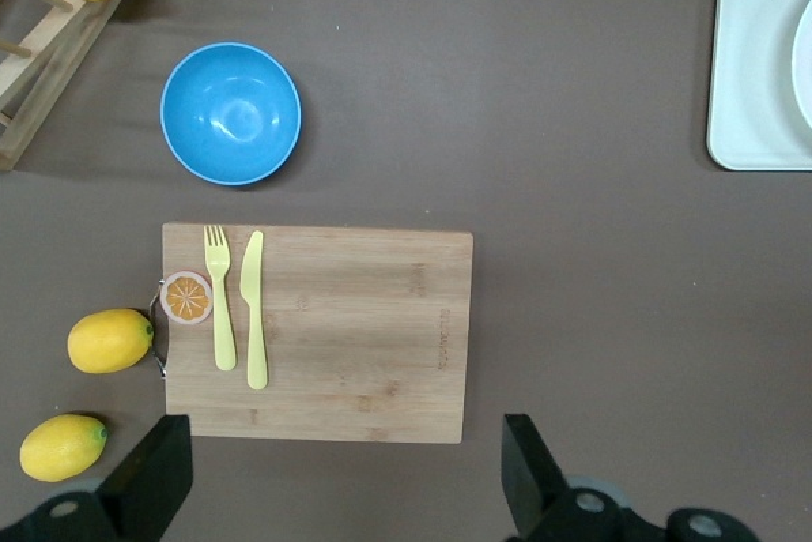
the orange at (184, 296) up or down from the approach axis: Down.
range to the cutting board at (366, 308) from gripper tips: 40.5 cm.
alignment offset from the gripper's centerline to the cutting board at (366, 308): Left: 0.6 cm; down: 6.1 cm.
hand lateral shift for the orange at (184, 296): Left: 20.1 cm.
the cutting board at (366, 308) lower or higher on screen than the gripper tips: Higher.
